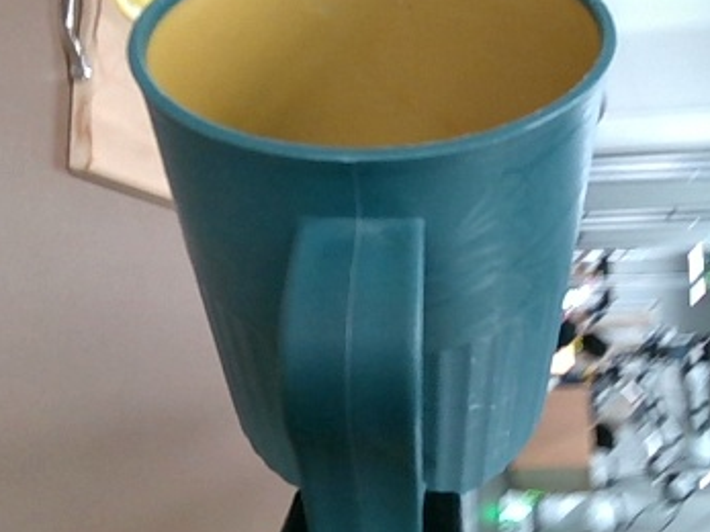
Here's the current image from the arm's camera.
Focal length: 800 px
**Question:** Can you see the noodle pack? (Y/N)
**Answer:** N.

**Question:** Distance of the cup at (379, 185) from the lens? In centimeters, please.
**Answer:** 9.8 centimetres.

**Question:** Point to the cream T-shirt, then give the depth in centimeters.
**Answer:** I can't see the cream T-shirt here.

